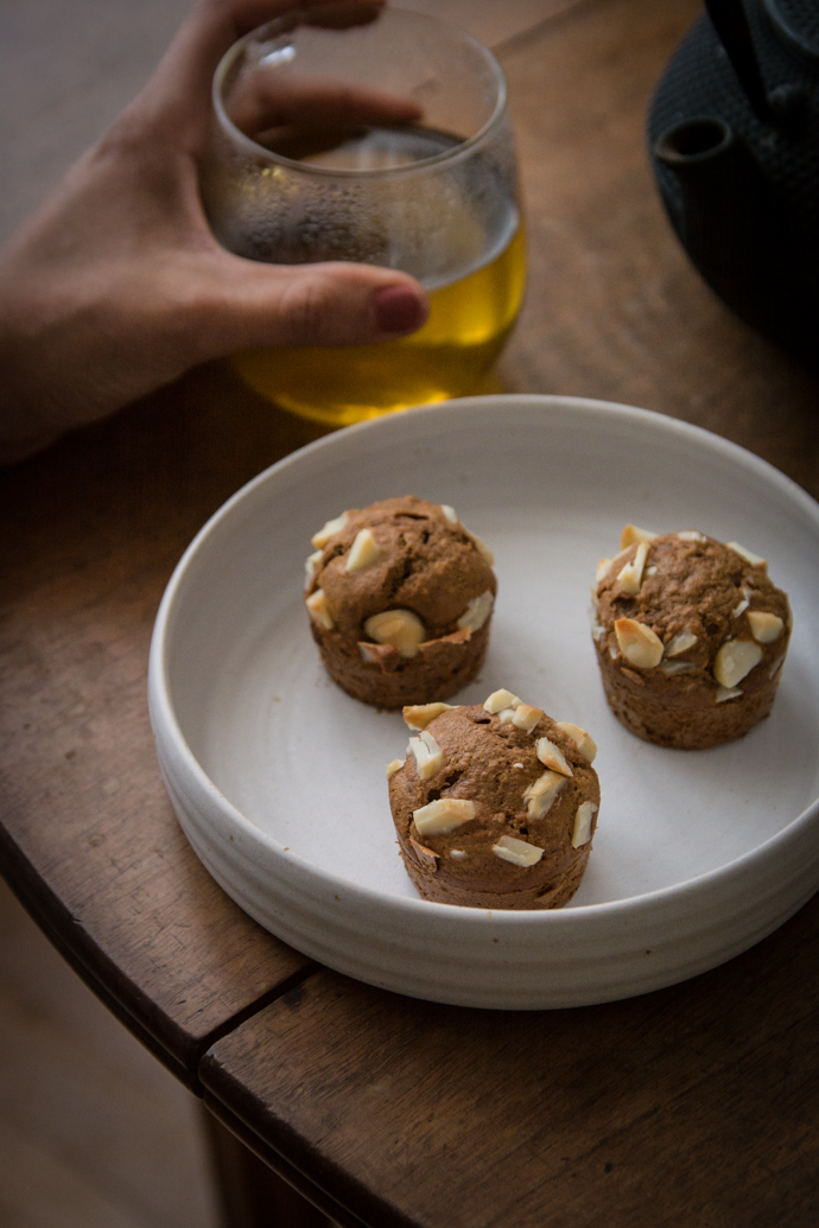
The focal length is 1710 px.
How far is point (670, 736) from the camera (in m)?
0.423
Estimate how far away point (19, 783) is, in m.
0.428
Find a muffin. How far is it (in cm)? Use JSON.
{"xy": [687, 637], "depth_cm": 41.1}
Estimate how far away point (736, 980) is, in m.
0.385
